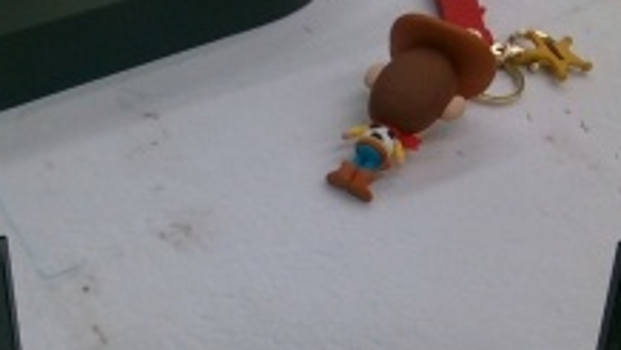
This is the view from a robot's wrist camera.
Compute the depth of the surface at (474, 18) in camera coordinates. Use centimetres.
28.0

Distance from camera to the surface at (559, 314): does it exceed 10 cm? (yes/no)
Yes

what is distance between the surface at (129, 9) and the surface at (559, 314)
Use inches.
6.9

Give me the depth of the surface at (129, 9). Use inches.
8.8

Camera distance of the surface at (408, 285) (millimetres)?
187

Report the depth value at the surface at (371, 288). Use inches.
7.3

